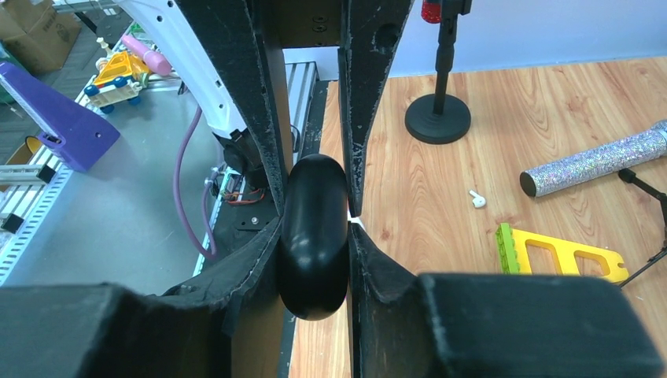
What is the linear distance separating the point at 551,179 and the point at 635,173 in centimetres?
13.4

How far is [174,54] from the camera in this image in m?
0.364

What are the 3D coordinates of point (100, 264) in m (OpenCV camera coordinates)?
(-0.369, 0.124, 0.538)

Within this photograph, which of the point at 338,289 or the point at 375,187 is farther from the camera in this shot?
the point at 375,187

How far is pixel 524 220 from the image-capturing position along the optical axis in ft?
1.520

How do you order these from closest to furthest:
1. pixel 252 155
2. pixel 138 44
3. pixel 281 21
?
pixel 281 21, pixel 252 155, pixel 138 44

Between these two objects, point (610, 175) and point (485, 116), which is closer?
point (610, 175)

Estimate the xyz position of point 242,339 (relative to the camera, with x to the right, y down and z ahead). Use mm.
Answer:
(-19, 33, 72)

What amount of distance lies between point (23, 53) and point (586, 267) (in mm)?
3352

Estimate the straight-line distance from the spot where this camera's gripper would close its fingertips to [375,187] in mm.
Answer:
394

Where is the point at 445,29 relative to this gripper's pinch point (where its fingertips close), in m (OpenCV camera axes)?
(0.159, -0.226, 0.294)

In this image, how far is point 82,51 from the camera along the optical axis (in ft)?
8.515

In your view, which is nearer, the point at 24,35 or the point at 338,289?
the point at 338,289

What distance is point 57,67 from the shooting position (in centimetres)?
250.6

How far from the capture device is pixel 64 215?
2.002ft

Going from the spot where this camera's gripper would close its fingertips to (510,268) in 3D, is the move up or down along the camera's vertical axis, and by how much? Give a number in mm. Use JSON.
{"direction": "down", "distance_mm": 80}

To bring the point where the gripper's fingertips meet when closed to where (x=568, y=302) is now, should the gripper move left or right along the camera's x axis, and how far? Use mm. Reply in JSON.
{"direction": "right", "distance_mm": 29}

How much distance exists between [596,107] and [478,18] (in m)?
0.253

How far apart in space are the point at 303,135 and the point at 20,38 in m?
2.826

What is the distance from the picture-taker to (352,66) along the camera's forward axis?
0.103 m

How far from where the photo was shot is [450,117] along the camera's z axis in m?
0.569

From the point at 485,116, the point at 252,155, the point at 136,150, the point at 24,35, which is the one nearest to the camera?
the point at 252,155

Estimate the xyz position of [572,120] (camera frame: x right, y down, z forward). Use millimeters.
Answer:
(392, -107, 541)

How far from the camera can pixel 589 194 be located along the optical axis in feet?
1.536

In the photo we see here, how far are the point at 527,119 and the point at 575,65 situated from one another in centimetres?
16.5

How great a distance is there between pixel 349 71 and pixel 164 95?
0.781 m

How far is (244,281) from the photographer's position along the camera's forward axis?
82 millimetres
